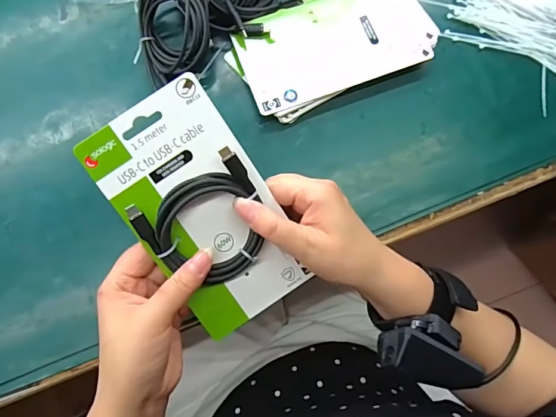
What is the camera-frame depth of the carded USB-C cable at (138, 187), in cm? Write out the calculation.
Opposite edges: (130, 108), (266, 308)
Real size across the line of sight ≈ 17.6 cm
Size in pixels = √((266 - 130)² + (308 - 108)²) = 242 px
Focal length ≈ 410 px
Depth = focal length · real size / size in pixels = 410 · 17.6 / 242 = 29.8 cm
